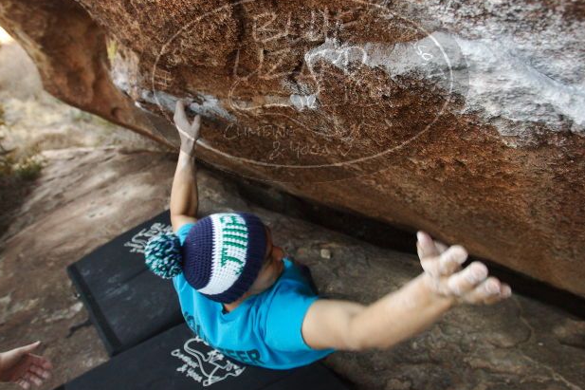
Question: Determine whether the knit beanie hat located at (212, 254) is narrower than 0.1 meters.
Answer: No.

Question: distance from camera to the blue t-shirt (m)?
Answer: Roughly 1.2 meters.

